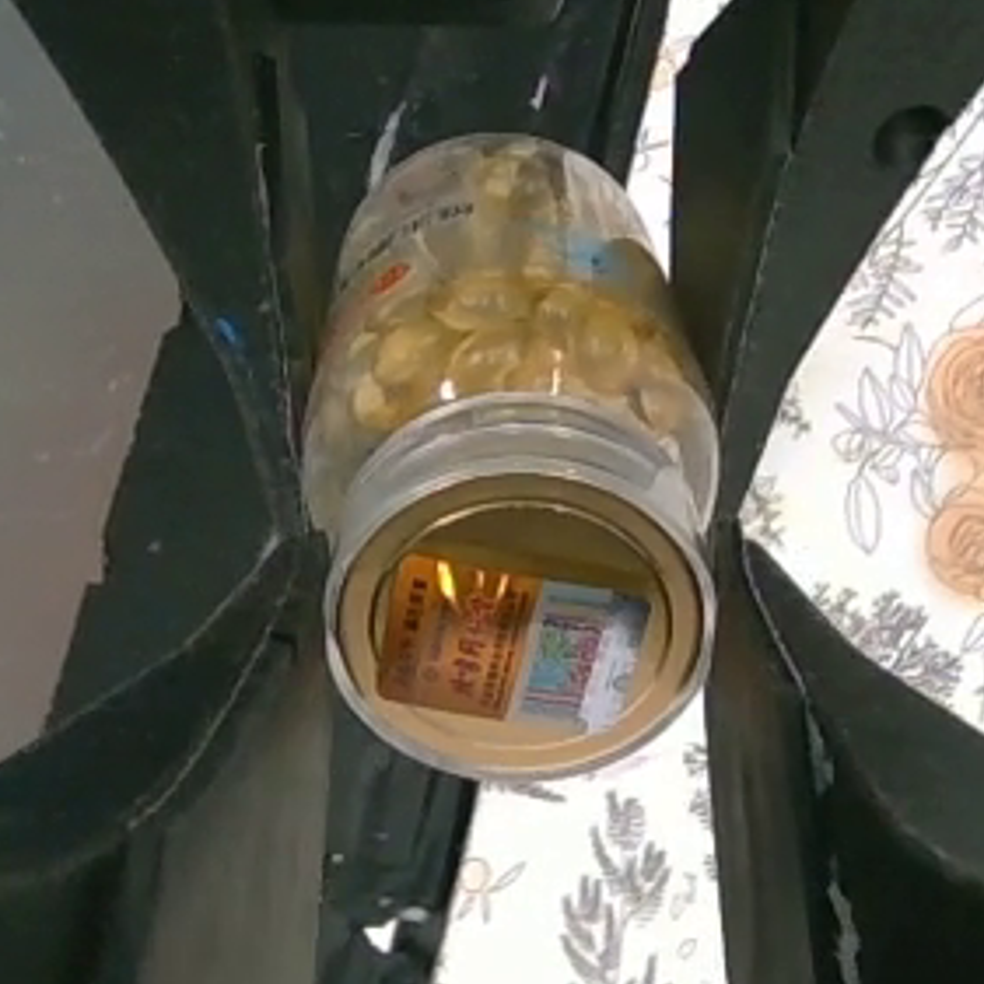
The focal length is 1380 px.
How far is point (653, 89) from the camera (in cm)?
41.4
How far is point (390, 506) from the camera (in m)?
0.134
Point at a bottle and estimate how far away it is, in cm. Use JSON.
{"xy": [509, 449], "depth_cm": 13.6}
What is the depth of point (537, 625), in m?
0.137
